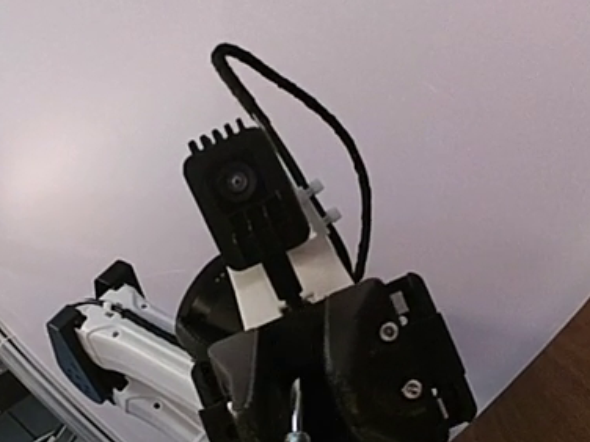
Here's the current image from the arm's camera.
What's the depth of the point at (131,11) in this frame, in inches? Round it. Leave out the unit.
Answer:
26
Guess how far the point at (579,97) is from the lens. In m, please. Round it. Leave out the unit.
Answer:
0.62
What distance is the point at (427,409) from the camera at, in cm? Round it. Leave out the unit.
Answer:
16
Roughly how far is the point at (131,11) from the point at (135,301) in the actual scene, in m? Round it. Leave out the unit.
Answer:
0.43
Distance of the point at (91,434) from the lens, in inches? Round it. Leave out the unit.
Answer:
27
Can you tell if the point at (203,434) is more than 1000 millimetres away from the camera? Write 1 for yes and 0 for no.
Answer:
0
